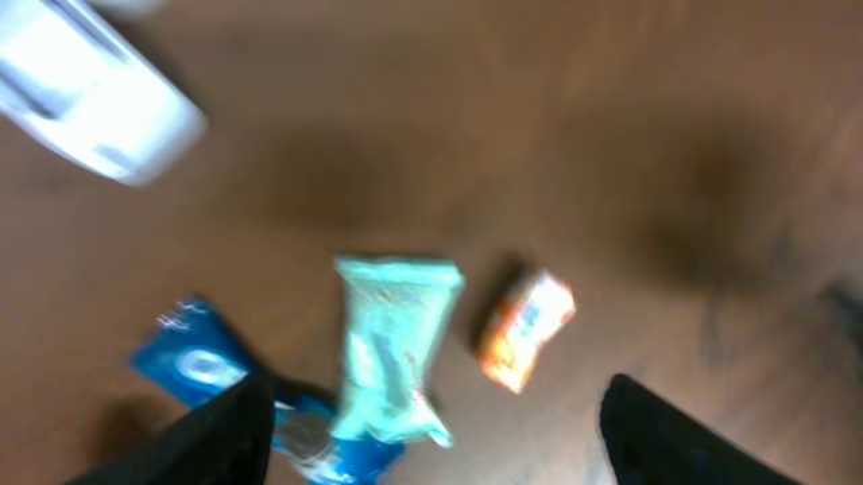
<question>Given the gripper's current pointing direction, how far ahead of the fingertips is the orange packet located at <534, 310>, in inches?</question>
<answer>Something like 6.3 in.</answer>
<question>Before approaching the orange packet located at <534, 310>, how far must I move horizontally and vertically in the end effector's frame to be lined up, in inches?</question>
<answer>It's 2.5 in to the right and 3.5 in down.</answer>
